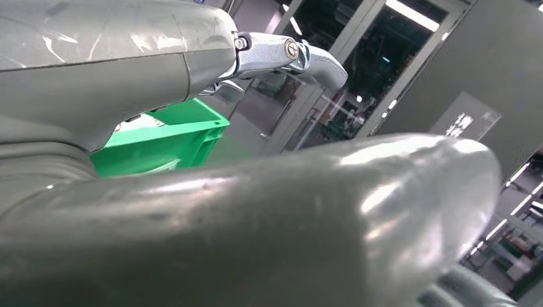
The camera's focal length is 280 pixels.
Q: What distance is the surface at (522, 154) from the camera at? Roughly is fine. Say it as you would aloud.
A: Three hundred five millimetres.
